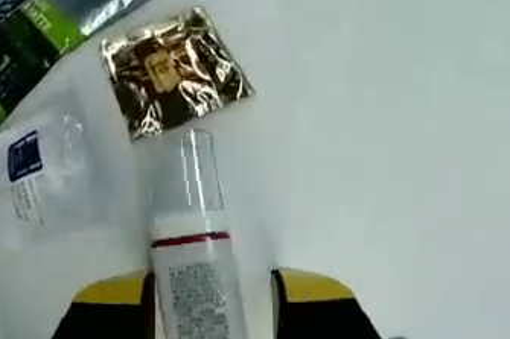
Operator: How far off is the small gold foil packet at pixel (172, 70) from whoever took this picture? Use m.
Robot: 0.159 m
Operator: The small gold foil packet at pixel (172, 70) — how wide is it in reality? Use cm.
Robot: 6.1 cm
